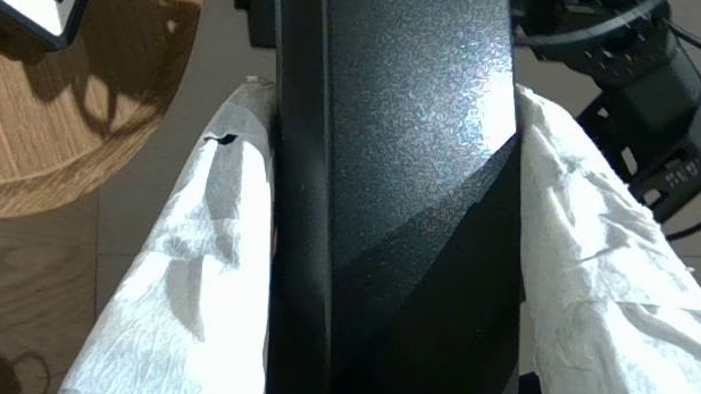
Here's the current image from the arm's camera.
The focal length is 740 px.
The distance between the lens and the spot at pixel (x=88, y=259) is one thousand three hundred twenty-seven millimetres.
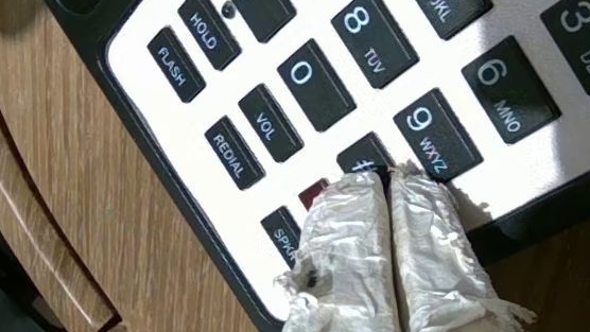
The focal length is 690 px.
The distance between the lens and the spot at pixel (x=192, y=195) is one hundred fifty-four millimetres.
